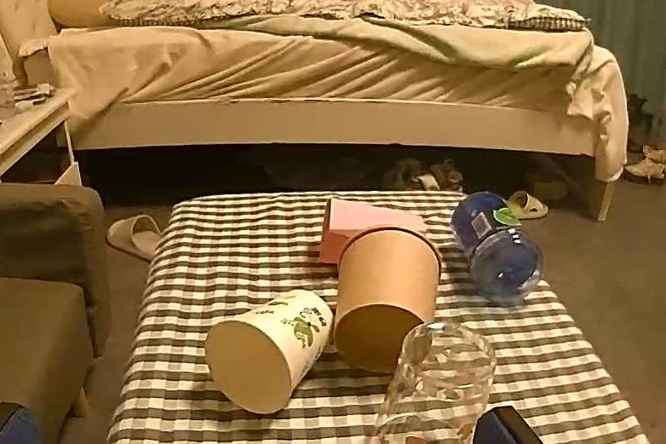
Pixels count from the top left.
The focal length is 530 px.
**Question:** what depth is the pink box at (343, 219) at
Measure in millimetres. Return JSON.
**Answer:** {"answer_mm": 480}

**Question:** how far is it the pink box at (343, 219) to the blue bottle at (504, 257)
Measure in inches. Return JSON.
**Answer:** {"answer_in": 6.1}

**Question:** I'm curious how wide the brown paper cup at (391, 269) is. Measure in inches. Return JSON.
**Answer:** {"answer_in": 2.8}

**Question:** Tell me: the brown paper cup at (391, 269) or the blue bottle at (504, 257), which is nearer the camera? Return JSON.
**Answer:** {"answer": "brown paper cup"}

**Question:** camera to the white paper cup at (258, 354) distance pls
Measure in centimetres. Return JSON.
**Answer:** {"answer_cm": 33.8}

